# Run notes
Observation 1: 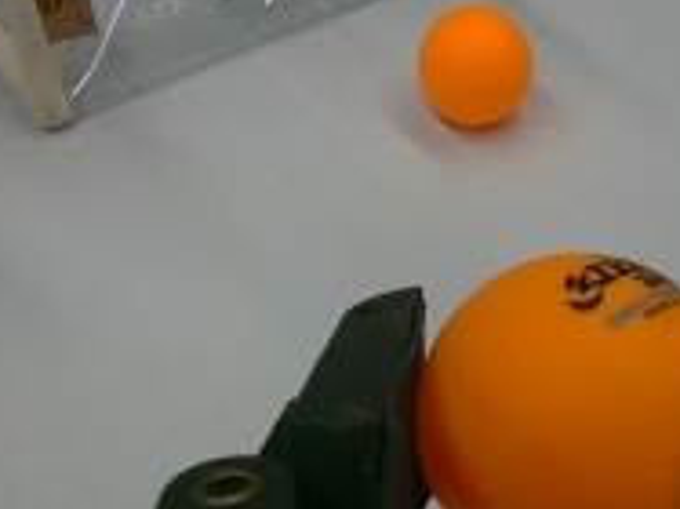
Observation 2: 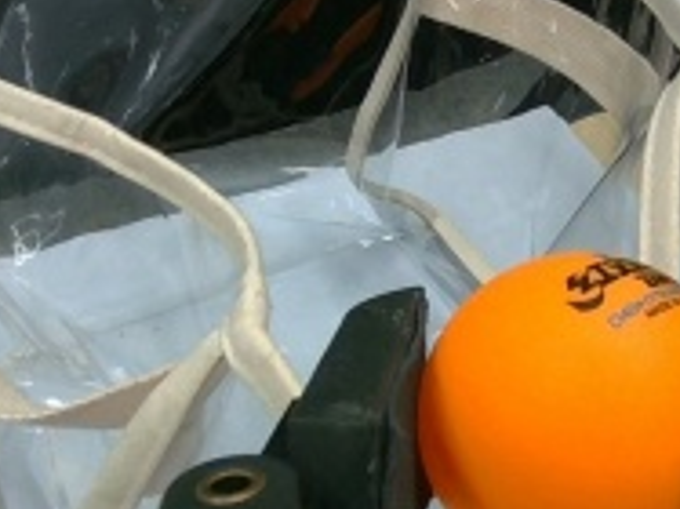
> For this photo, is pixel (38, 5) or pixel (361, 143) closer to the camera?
pixel (38, 5)
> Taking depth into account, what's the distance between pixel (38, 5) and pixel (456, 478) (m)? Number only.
0.249
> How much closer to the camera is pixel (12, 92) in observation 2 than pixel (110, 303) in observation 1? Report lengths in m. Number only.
0.037
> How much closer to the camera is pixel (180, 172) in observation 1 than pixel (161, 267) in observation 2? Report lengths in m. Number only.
0.144
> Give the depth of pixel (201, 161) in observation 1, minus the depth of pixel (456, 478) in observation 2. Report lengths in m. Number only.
0.202
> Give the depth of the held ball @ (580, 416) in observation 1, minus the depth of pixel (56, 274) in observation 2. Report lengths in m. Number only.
-0.366
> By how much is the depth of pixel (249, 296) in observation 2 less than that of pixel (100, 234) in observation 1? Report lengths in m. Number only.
0.106
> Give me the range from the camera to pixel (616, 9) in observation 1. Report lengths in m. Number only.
0.325
